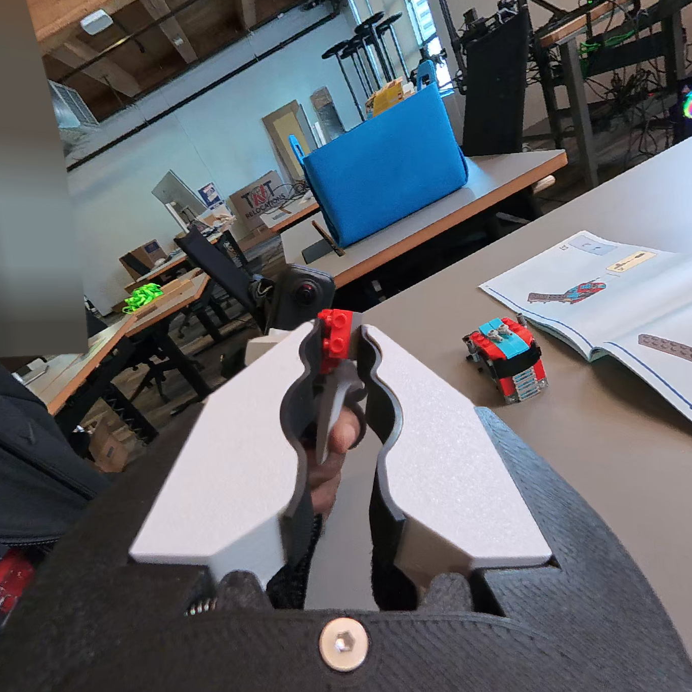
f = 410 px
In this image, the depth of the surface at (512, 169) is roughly 1087 mm.
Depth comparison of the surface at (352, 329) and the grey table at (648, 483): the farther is the grey table at (648, 483).
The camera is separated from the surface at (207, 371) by 3297 mm.
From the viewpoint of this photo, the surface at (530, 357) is 284 mm away.
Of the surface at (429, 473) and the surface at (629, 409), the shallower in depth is the surface at (429, 473).
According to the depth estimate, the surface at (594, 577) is 61 mm from the camera.
